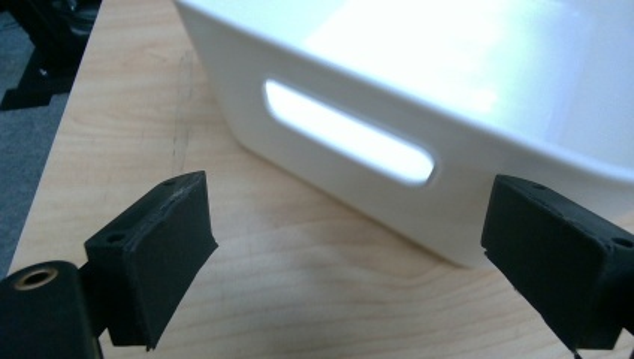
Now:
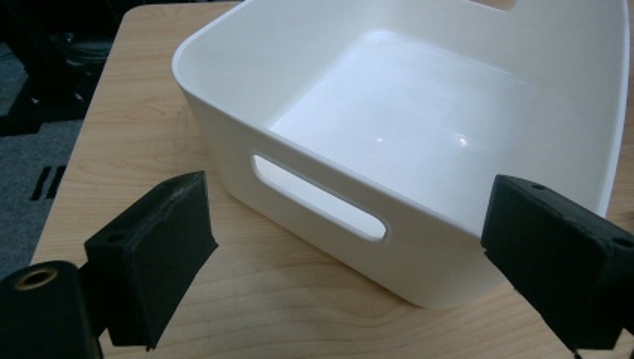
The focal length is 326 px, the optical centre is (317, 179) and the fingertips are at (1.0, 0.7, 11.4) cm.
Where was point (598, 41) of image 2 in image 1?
out of view
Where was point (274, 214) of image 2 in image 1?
[291, 163]
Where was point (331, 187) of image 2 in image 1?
[366, 113]
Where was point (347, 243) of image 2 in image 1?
[379, 191]
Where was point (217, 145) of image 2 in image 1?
[223, 80]
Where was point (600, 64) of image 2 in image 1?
out of view
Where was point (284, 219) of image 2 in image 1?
[303, 168]
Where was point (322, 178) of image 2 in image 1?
[354, 101]
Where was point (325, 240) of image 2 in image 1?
[351, 190]
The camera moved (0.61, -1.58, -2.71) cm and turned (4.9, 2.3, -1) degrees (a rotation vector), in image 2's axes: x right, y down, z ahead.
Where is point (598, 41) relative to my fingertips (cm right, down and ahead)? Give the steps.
In image 1: out of view, so can't triangulate
Depth ≈ 23.0 cm
Right of the camera ≈ 20.1 cm
Down from the camera ≈ -9.9 cm
Offset = (right, down, depth) - fingertips = (20.1, -9.9, 23.0) - (1.0, 0.7, 11.4) = (19.1, -10.6, 11.6) cm
Between the fingers? no
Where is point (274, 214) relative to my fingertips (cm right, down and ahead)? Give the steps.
In image 1: (291, 163)
Lens distortion: small
Corrected for the turn = (291, 163) rotated by (-4.9, -2.3, 1) degrees = (278, 190)
Parallax in y = 190 - 214 = -24 px
Pixels from centre = 190 - 179 = 11 px
Depth = (focal length * move down - pixels from centre * move ahead) / parallax = (326 * (-1.58) - 11 * (-2.71)) / (-24) = (-515.08 - (-29.81)) / (-24) = -485.27 / (-24) = 20.2 cm
Right of the camera = (x - centre x) * depth / focal length = (274 - 317) * 20.2 / 326 = -2.7 cm
Down from the camera = (y - centre y) * depth / focal length = (214 - 179) * 20.2 / 326 = 2.2 cm
Offset = (right, down, depth) - fingertips = (-2.7, 2.2, 20.2) - (1.0, 0.7, 11.4) = (-3.7, 1.5, 8.8) cm
Between the fingers? no
